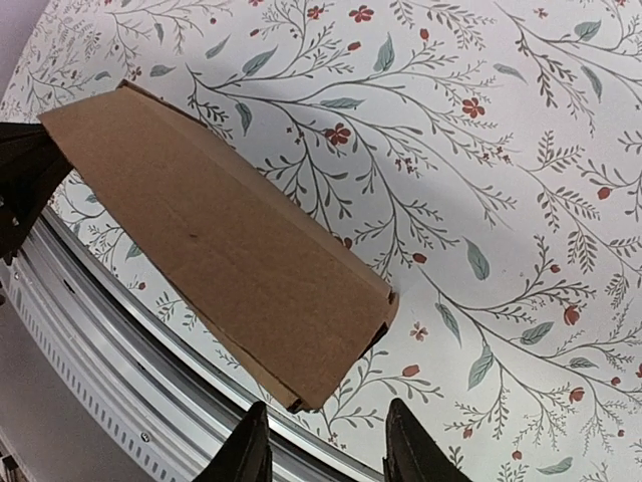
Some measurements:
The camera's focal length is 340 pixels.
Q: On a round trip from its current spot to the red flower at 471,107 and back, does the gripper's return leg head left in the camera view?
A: yes
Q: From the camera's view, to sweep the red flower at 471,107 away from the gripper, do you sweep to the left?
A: no
